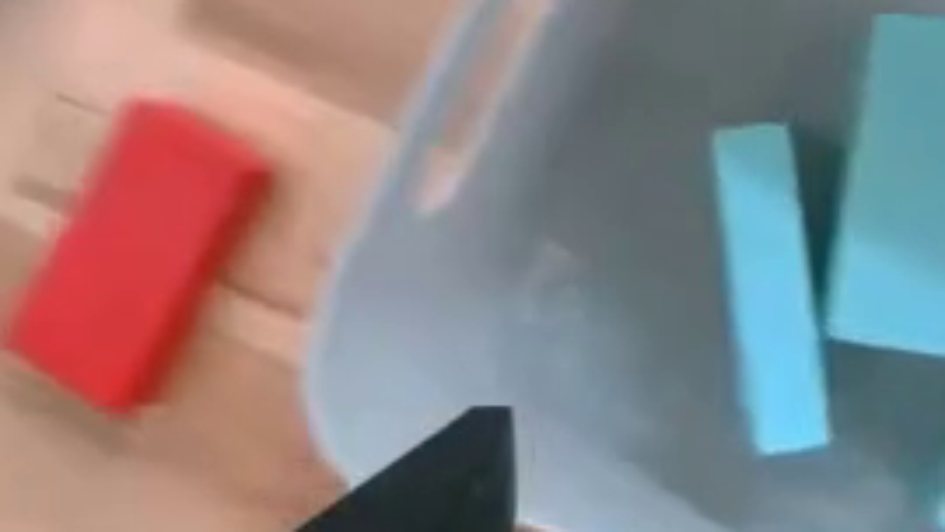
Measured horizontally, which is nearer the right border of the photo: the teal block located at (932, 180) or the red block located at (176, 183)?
the teal block

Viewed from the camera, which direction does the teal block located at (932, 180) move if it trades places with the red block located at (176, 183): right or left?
left

